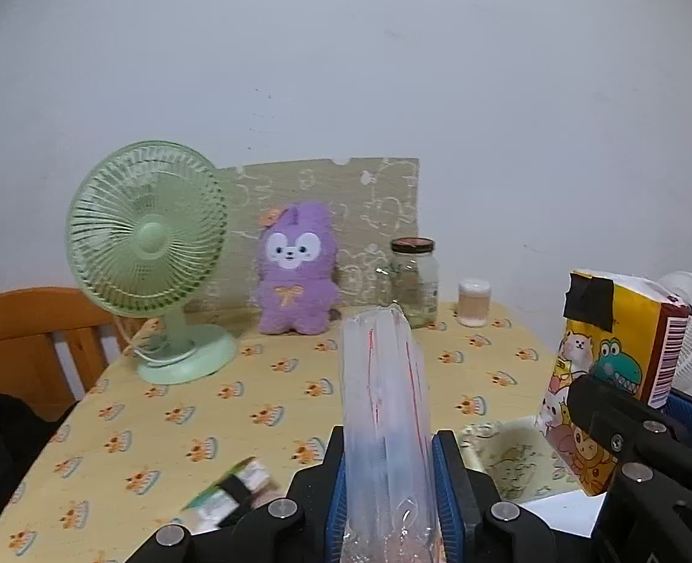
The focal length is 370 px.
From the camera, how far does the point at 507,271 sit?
2.389 ft

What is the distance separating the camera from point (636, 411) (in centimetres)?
7.8

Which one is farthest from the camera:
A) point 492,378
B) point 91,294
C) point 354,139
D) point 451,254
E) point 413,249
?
point 451,254

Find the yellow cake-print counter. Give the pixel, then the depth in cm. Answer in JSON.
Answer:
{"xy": [264, 403], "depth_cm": 43.4}

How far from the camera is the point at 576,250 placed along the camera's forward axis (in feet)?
2.355

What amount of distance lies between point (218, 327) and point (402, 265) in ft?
1.068

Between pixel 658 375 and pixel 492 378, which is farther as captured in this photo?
pixel 492 378

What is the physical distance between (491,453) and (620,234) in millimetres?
769

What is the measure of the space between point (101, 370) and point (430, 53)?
3.115ft

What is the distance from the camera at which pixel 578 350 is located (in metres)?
0.116

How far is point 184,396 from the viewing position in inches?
17.93

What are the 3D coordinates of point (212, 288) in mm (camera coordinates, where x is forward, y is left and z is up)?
(714, 267, -8)

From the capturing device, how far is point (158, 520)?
10.12 inches

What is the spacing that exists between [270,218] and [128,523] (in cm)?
52.0

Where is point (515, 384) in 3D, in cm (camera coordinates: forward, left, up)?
(43.2, -21.6, -12.9)

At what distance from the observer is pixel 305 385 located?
18.53 inches

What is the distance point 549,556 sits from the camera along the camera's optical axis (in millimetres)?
49

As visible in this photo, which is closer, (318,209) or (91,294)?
(91,294)
